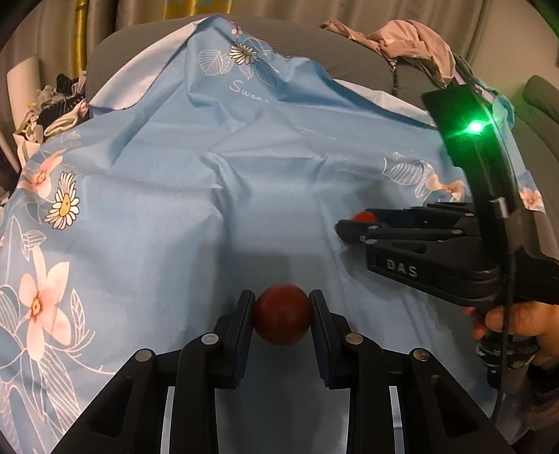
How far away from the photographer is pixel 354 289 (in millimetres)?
162

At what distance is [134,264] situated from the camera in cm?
13.9

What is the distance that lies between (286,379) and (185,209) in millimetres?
129

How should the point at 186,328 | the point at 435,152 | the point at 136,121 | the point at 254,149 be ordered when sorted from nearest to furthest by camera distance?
the point at 186,328
the point at 254,149
the point at 136,121
the point at 435,152

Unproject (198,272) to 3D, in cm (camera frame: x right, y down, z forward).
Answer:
(-4.7, 2.6, 12.3)

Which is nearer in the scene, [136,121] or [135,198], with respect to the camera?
[135,198]

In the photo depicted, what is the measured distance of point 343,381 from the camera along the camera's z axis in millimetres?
61

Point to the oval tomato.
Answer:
(364, 217)

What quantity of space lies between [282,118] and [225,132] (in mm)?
104

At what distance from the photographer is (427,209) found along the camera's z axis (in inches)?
6.27

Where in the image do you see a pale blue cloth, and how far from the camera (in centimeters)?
[174, 213], 14.7 centimeters

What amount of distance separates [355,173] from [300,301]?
18.0 cm

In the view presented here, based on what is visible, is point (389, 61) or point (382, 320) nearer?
point (382, 320)

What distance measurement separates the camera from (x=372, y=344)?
6.9 cm

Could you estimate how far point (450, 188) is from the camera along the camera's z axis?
0.263 metres

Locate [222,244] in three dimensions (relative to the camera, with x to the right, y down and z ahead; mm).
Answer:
(-36, 11, 140)

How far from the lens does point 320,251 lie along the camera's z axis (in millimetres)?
181

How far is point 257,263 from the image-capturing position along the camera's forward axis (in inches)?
6.40

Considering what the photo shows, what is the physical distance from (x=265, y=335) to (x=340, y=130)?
1.139ft

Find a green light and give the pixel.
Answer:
(475, 126)
